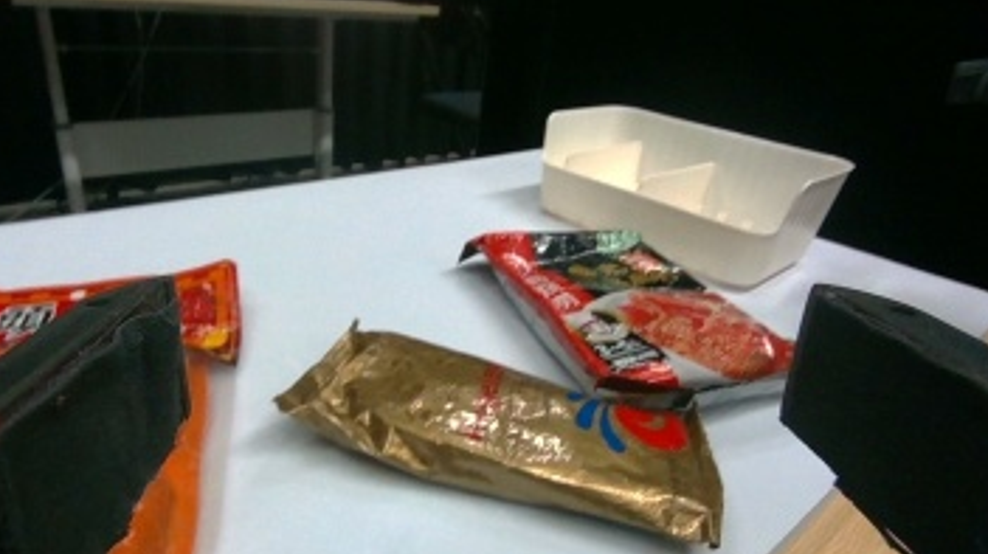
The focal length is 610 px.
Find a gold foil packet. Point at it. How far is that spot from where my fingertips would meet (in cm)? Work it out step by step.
Where the fingertips would meet: at (480, 322), depth ≈ 11.4 cm
Gold foil packet: at (465, 423), depth ≈ 27.0 cm
Ahead = object depth − fingertip depth = 27.0 − 11.4 = 15.6 cm
Right of the fingertips ≈ 0.7 cm
Down from the fingertips ≈ 5.5 cm
Distance = √(ahead² + right² + down²) = √(15.6² + 0.7² + 5.5²) = 16.6 cm
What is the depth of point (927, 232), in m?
0.754
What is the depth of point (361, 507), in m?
0.256
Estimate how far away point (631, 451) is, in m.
0.265
